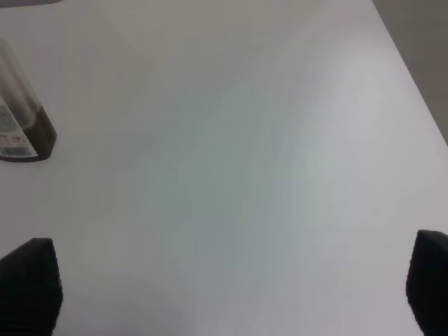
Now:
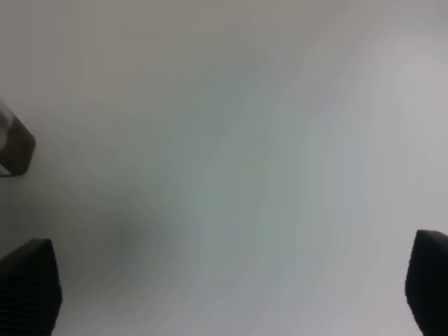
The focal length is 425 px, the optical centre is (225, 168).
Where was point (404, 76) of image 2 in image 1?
[339, 70]
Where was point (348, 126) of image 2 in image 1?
[300, 105]
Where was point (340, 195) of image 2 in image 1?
[299, 150]
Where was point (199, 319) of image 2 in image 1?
[194, 240]
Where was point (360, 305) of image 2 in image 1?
[324, 220]
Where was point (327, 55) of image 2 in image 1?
[278, 62]
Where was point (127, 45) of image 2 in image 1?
[122, 69]
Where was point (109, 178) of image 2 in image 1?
[114, 153]
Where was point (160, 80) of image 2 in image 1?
[149, 88]
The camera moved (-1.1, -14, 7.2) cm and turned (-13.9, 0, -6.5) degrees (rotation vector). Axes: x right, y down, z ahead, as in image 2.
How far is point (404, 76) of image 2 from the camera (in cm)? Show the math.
Same point in image 1: (339, 70)
Lens distortion: small
Without the rotation = (339, 70) rotated by (13.9, 0, 6.5) degrees = (367, -32)
Parallax in y = -32 − 76 = -108 px
Pixels from centre = -32 − 168 = -200 px
Depth = (focal length × move down − pixels from centre × move ahead) / parallax = (425 × (-14) − (-200) × 7.2) / (-108) = (-5950 − (-1440)) / (-108) = -4510 / (-108) = 41.8 cm
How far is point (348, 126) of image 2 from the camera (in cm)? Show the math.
Same point in image 1: (300, 105)
Lens distortion: small
Without the rotation = (300, 105) rotated by (13.9, 0, 6.5) degrees = (318, 4)
Parallax in y = 4 − 126 = -122 px
Pixels from centre = 4 − 168 = -164 px
Depth = (focal length × move down − pixels from centre × move ahead) / parallax = (425 × (-14) − (-164) × 7.2) / (-122) = (-5950 − (-1180.8)) / (-122) = -4769.2 / (-122) = 39.1 cm
